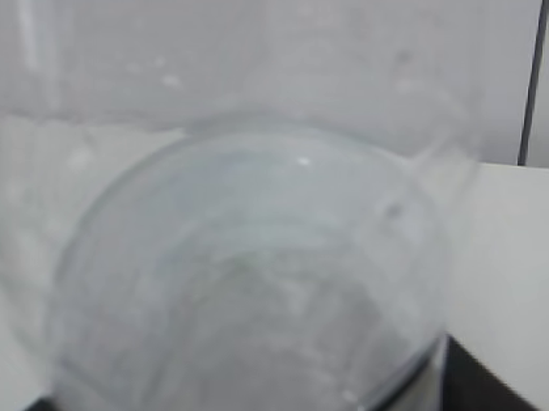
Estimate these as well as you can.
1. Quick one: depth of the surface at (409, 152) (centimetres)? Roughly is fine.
~34cm
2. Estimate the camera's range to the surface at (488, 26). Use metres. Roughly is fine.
~0.32m
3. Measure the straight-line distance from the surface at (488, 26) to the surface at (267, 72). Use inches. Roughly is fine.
~4in
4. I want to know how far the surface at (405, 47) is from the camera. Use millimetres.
~324mm
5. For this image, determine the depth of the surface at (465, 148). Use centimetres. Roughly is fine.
~34cm
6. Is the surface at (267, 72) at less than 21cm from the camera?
no
